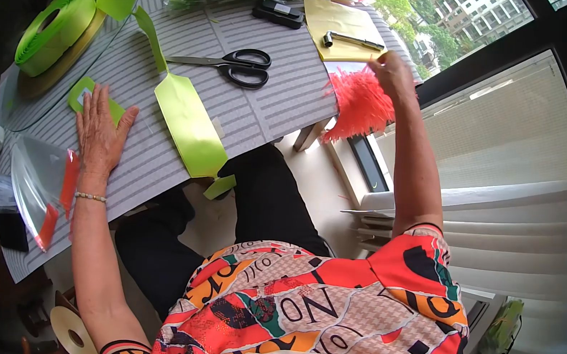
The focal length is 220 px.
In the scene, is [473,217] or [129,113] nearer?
[129,113]

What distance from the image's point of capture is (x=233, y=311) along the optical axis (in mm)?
235

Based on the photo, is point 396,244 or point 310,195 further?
point 310,195

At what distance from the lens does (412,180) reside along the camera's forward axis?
293mm

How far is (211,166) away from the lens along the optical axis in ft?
1.059

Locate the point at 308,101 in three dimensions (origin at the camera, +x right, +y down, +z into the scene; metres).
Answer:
(0.042, -0.132, 0.367)

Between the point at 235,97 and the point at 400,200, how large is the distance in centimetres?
31.8

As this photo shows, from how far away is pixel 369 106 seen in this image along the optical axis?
1.317 feet

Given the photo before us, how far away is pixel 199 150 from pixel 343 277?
266 mm

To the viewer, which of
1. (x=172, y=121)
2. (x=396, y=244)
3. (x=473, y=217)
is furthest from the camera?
(x=473, y=217)

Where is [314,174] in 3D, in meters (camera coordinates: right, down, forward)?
(0.171, -0.012, 1.209)

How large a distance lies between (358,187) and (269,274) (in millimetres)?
979

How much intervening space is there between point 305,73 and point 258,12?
184 mm

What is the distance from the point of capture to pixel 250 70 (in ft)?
1.113

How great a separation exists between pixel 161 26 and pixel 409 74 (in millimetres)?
486

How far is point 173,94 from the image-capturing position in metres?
0.292

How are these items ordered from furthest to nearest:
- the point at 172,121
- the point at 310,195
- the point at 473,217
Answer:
the point at 310,195 > the point at 473,217 > the point at 172,121

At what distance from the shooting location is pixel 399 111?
1.004 feet

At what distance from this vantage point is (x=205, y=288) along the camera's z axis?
0.996 feet

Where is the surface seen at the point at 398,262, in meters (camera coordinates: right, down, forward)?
(0.140, 0.105, 0.229)

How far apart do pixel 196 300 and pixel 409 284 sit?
29.7 cm

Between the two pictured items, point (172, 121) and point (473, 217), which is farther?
point (473, 217)

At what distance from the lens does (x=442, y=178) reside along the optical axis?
18.644 ft
